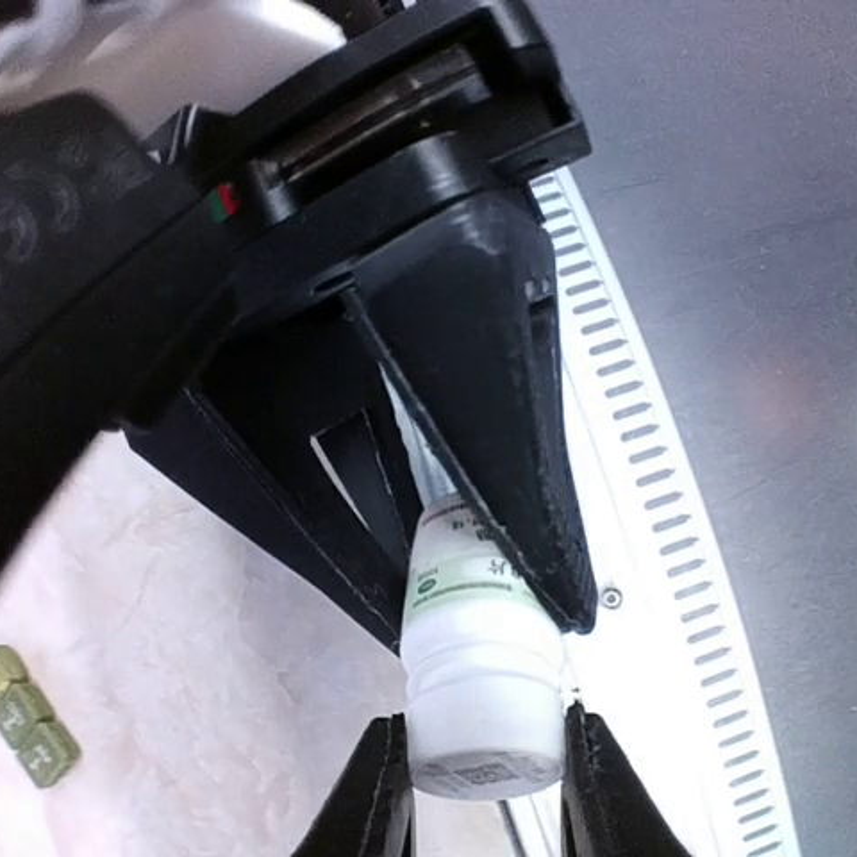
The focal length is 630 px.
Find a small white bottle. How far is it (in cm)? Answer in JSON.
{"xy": [481, 650], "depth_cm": 8.9}
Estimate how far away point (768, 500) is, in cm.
27.1
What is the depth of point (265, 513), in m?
0.096
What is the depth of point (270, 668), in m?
0.289
